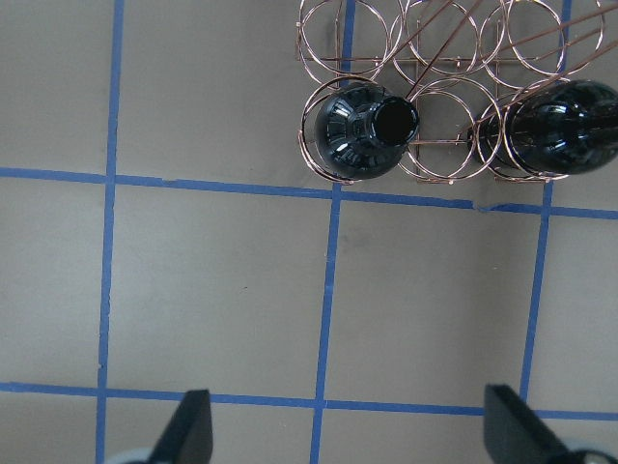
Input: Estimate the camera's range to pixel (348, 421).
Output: 0.516 meters or so.
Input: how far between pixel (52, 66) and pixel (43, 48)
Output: That's roughly 0.020 meters.
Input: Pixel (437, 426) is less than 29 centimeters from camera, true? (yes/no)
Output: no
